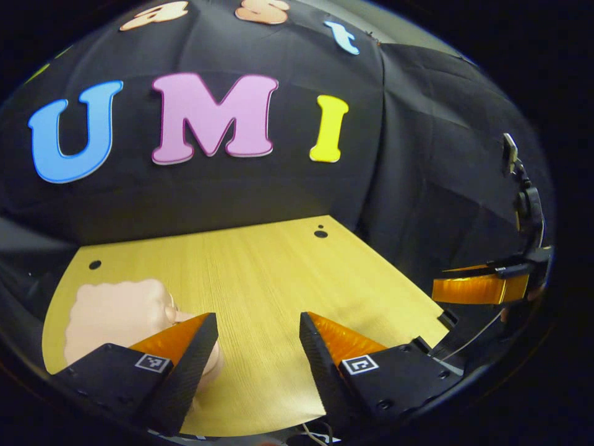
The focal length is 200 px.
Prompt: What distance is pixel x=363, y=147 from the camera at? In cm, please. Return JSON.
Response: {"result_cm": 82.6}

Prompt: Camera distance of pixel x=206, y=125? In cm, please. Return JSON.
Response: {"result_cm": 46.0}

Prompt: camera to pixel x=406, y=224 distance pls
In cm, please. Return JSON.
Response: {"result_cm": 94.9}

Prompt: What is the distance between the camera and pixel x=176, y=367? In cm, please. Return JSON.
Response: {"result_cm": 5.5}

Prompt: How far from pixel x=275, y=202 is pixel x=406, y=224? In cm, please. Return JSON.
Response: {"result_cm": 69.9}

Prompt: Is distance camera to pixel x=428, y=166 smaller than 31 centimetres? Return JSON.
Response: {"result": false}

